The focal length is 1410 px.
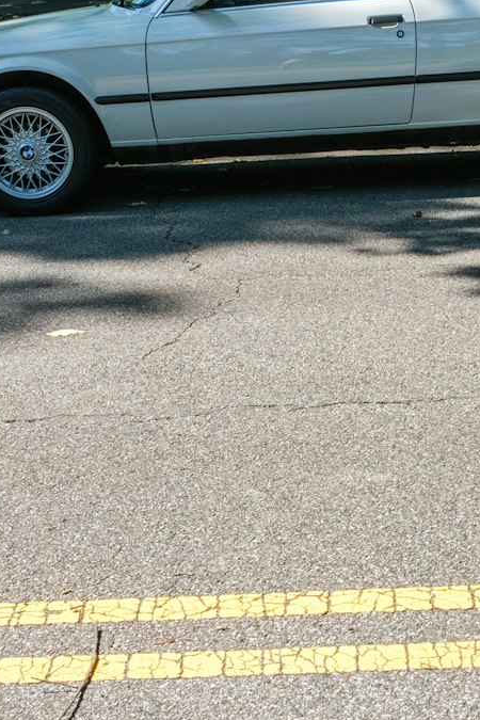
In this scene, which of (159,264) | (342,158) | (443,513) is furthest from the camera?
(342,158)

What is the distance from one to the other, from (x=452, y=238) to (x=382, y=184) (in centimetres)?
153

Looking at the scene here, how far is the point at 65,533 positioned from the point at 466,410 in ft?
4.99

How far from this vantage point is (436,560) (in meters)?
3.89

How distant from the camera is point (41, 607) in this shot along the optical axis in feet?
12.5

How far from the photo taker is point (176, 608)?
3741 millimetres

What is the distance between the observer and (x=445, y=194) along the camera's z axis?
8092 millimetres

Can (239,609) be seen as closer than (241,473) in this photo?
Yes

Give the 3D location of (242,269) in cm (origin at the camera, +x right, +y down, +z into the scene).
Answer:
(2, -43, 678)

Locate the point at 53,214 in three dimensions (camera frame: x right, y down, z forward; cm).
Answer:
(-105, -82, 816)

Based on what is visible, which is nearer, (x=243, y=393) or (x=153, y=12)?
(x=243, y=393)

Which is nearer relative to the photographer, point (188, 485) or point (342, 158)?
point (188, 485)

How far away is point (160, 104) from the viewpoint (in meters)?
7.96

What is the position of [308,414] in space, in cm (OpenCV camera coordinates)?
(24, 19, 497)

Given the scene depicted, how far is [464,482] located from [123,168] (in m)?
5.71

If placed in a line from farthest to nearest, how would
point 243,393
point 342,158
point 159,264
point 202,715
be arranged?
point 342,158
point 159,264
point 243,393
point 202,715

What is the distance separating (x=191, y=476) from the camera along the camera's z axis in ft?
14.9

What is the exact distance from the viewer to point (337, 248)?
706cm

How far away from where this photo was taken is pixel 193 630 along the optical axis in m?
3.62

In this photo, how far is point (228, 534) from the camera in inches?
162

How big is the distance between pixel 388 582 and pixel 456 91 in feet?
15.2

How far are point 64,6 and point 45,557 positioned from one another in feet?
32.3

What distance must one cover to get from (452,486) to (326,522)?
437mm
